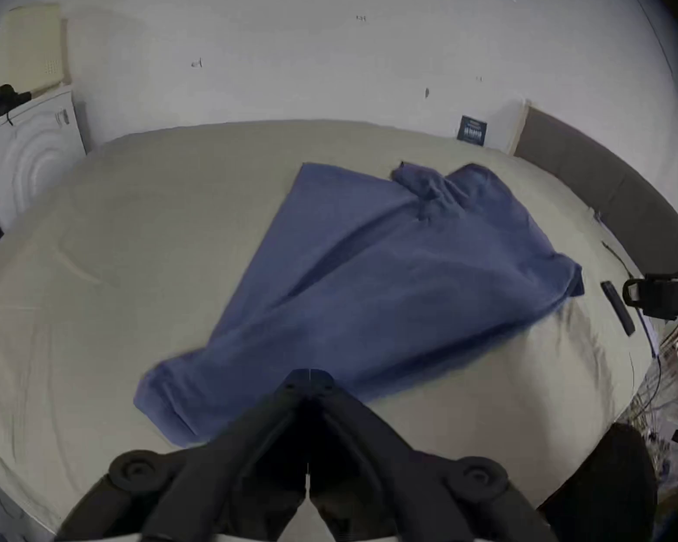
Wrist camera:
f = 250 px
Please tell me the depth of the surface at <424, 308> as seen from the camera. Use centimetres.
24.4 centimetres
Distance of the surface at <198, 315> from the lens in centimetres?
21.0 centimetres
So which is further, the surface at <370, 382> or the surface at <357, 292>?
The surface at <357, 292>
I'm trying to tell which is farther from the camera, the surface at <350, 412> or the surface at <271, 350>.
The surface at <271, 350>
